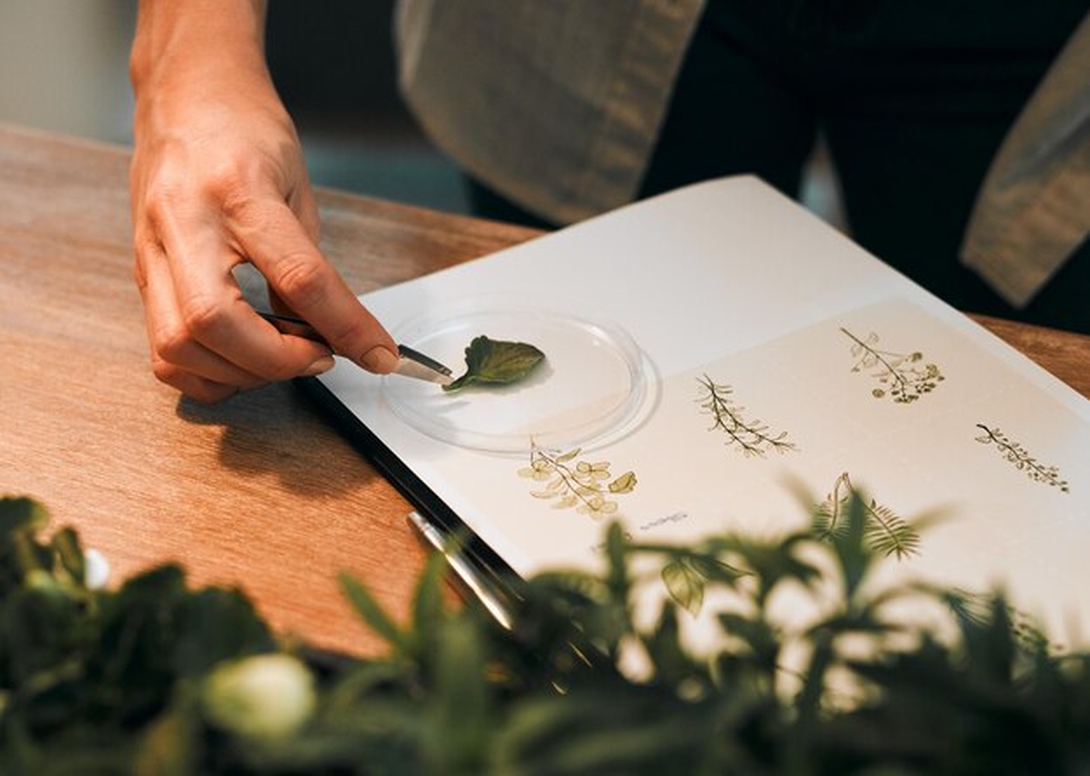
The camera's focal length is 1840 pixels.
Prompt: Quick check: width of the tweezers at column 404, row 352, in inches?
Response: 0.4 in.

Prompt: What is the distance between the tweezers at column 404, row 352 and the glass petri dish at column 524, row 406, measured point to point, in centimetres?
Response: 5.5 cm.

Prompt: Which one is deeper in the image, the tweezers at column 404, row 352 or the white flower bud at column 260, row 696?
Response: The tweezers.

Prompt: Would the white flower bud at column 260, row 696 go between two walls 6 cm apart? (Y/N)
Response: Y.

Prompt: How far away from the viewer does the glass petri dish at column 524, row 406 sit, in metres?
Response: 0.721 m.

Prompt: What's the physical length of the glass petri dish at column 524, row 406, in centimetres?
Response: 10.3 cm.

